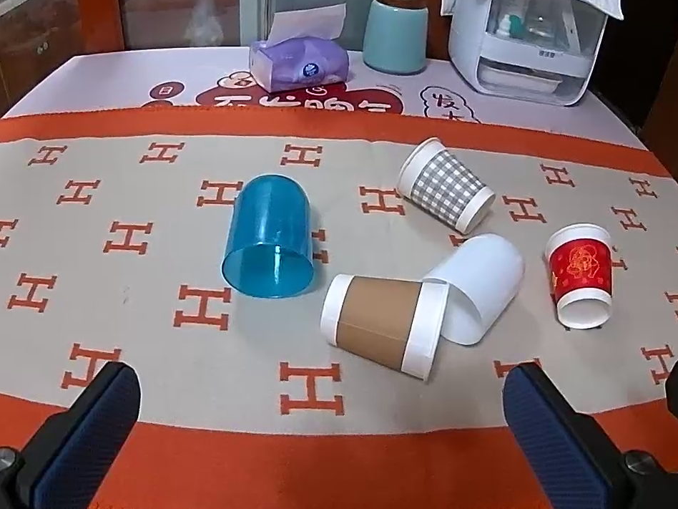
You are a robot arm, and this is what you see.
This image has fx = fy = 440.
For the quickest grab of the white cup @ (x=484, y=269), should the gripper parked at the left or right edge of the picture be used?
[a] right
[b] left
a
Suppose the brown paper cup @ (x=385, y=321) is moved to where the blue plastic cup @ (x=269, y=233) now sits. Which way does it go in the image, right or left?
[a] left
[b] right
a
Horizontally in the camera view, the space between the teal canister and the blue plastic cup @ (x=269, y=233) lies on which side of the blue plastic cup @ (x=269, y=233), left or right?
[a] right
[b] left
a
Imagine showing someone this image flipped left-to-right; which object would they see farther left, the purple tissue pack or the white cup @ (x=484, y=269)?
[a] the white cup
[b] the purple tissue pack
a
